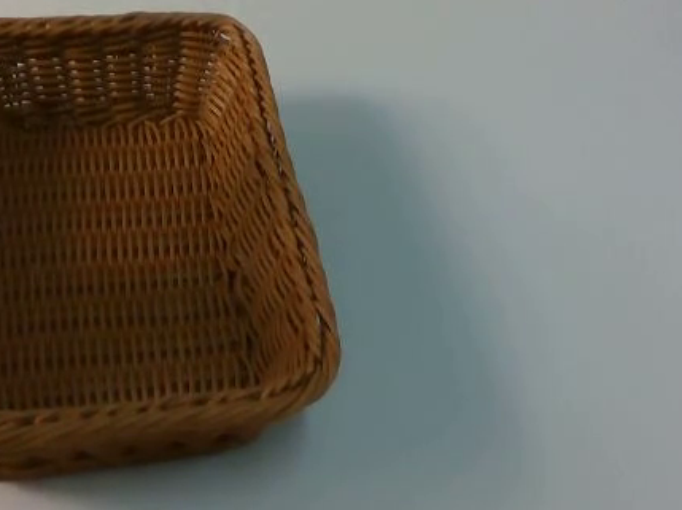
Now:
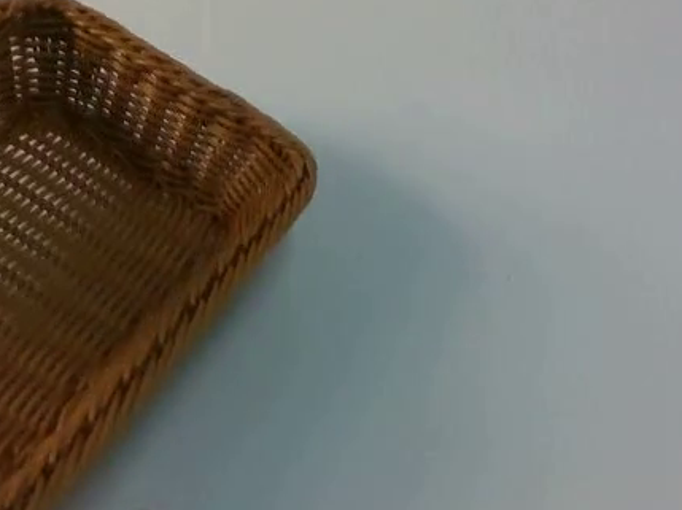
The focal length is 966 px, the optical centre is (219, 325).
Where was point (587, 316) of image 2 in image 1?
[614, 323]
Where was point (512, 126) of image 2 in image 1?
[541, 129]
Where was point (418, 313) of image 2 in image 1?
[443, 316]
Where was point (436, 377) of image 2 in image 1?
[460, 381]
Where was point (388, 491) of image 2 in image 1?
[410, 495]
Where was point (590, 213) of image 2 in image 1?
[619, 219]
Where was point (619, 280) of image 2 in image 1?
[647, 287]
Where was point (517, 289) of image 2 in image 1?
[544, 294]
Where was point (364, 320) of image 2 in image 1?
[388, 322]
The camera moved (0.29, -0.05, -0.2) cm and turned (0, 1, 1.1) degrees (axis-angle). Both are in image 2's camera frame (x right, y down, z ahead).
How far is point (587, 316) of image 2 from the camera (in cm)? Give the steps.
Match in image 1: (614, 323)
Lens distortion: small
Corrected for the turn = (614, 323) rotated by (0, -1, -1.1) degrees = (594, 316)
Disparity in x = 594 − 587 = 7 px, too small to triangulate
Depth by eye ≈ 51.0 cm
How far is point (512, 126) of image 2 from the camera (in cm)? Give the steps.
Match in image 1: (541, 129)
Lens distortion: small
Corrected for the turn = (541, 129) rotated by (0, -1, -1.1) degrees = (519, 124)
Disparity in x = 519 − 512 = 7 px, too small to triangulate
Depth by eye ≈ 61.3 cm
